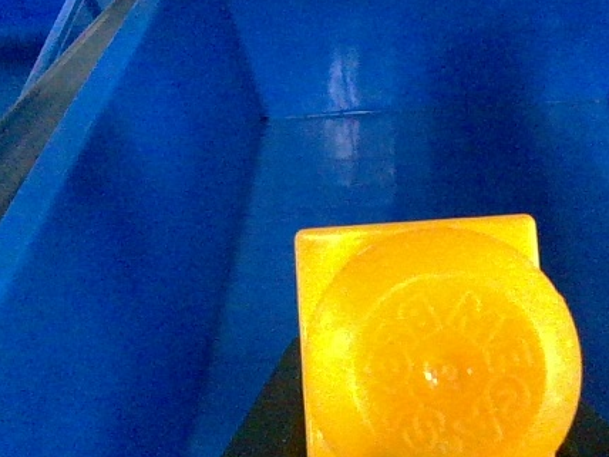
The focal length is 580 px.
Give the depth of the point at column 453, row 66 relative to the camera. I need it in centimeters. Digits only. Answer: 47.3
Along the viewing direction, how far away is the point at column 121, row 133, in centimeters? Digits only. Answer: 29.1
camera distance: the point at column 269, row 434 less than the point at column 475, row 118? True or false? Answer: true
